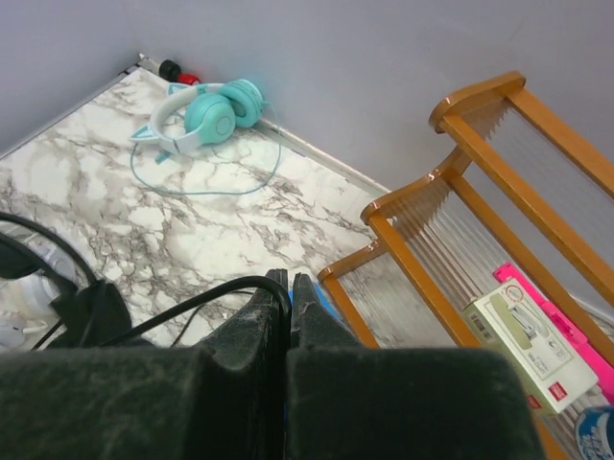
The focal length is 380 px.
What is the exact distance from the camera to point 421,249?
1.602 feet

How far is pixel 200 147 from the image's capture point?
66.2cm

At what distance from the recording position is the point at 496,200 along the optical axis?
0.459 metres

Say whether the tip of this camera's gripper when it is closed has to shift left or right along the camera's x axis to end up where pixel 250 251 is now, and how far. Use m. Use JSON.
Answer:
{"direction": "left", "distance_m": 0.084}

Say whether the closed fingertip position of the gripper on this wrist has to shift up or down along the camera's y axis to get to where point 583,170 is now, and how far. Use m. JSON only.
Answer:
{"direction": "up", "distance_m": 0.075}

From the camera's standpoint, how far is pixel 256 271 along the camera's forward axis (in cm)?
55.5

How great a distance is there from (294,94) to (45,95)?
17.82 inches

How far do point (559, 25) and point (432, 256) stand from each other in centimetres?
27.6

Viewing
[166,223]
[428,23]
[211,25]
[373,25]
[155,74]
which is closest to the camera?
[428,23]

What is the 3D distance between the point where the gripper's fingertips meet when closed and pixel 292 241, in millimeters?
437

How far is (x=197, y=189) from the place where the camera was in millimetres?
617

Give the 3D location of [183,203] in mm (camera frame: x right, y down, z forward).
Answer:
(-202, -47, 602)

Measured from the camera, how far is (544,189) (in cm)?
41.2

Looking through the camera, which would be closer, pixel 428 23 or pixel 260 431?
pixel 260 431

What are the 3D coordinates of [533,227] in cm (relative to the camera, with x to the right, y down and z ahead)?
(27.2, -0.6, 45.2)

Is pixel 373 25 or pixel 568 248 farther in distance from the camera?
pixel 373 25

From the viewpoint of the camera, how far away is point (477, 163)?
0.307 metres

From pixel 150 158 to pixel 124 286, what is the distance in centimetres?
23.2

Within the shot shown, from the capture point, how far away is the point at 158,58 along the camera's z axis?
76.7 centimetres

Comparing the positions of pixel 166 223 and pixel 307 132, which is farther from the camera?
pixel 307 132

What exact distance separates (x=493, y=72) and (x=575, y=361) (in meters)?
0.314

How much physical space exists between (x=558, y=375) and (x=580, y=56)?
0.308 metres

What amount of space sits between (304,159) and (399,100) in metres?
0.209

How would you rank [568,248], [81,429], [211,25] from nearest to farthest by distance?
1. [81,429]
2. [568,248]
3. [211,25]

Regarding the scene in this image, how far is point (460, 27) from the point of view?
41.0cm

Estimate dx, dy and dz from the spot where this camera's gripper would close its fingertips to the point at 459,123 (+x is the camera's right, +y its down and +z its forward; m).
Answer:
(0.135, -0.114, 0.174)

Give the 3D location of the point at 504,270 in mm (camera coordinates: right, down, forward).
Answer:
(212, 41, 408)
